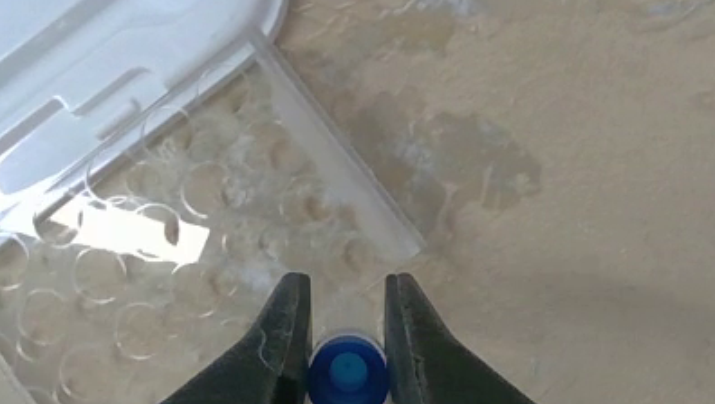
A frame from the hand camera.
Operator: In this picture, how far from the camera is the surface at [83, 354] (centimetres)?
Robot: Its depth is about 24.4 cm.
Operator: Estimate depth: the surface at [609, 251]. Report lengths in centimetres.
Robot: 23.9 cm or so.
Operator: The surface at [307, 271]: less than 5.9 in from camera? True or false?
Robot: false
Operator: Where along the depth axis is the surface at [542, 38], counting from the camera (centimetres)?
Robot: The depth is 24.1 cm.
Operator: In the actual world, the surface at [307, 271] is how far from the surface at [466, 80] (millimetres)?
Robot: Approximately 76 mm.
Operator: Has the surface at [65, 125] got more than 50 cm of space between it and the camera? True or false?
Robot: false
